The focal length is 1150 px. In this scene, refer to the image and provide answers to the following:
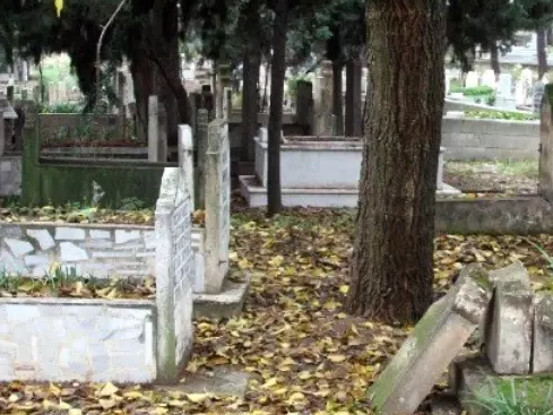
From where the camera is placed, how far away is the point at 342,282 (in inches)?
368

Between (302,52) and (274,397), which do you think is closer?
(274,397)

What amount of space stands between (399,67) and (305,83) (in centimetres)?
1314

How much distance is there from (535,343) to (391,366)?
80 centimetres

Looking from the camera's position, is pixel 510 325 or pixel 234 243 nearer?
pixel 510 325

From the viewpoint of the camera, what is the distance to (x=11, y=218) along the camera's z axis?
9.03m

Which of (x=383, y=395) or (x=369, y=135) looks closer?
(x=383, y=395)

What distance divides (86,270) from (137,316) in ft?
5.26

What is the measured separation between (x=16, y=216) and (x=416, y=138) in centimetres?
340

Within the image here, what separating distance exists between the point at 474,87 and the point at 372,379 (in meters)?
32.0

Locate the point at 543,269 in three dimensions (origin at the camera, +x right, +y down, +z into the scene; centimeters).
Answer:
(226, 53, 960)

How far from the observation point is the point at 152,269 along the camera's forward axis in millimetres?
8070

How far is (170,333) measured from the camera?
6.72 metres

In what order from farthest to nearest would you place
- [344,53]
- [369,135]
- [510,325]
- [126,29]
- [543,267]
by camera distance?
[344,53] → [126,29] → [543,267] → [369,135] → [510,325]

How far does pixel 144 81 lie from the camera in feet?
59.8

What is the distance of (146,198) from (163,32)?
6.20 meters

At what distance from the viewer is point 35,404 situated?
6.38 meters

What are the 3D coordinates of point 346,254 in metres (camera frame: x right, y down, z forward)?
(0.65, 0.44, 10.64)

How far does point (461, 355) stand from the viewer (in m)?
6.60

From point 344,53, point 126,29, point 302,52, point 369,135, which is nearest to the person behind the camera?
point 369,135

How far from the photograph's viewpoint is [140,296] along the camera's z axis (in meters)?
7.11

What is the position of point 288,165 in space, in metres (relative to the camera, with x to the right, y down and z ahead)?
(0.16, -0.52, 14.38)

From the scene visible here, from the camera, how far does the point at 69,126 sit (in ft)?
65.9
